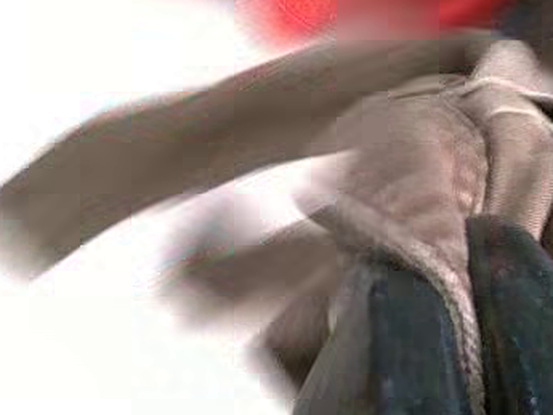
Prompt: Is pixel (452, 335) nearer the camera than pixel (60, 21), or is it the reverse?
Response: pixel (452, 335)

Prompt: I want to know how far pixel (439, 260) is from the camera. I need it in cm. Leave out the unit.
Response: 7.0

Prompt: Could you check if pixel (396, 242) is closer to the camera than 4 cm? Reply YES or NO.
Response: NO

Prompt: What is the depth value of pixel (507, 364)? I need it in cm. Leave out the unit.
Response: 5.9

